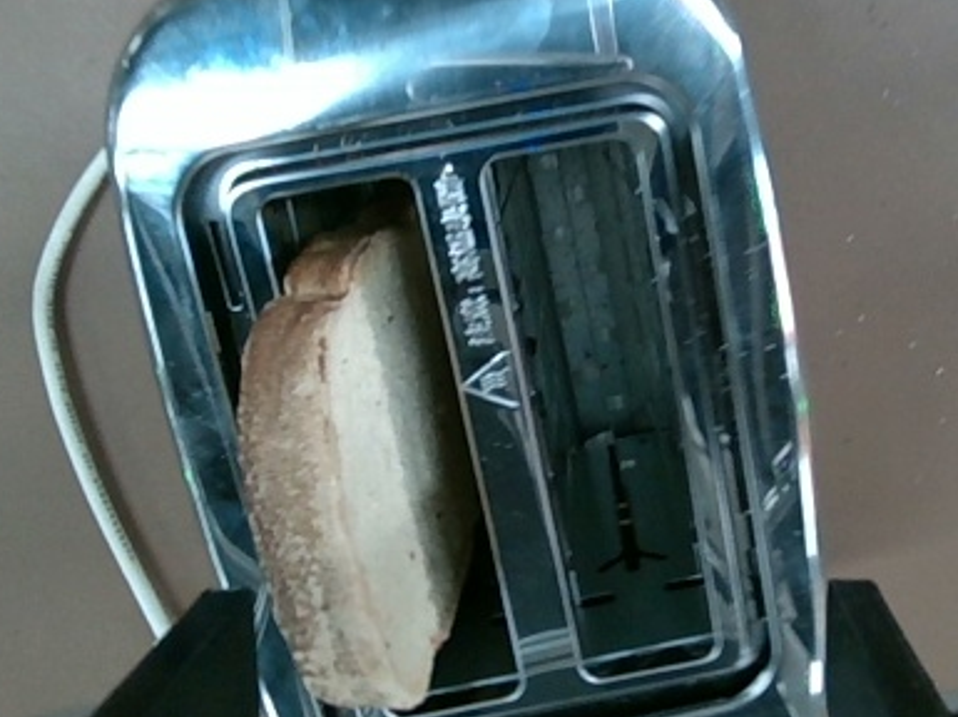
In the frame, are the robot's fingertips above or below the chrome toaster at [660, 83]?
below
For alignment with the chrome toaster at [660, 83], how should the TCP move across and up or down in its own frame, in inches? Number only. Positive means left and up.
(-0.9, 3.7)
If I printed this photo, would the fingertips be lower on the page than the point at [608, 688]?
no
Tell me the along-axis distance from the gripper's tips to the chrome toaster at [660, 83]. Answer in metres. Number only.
0.062
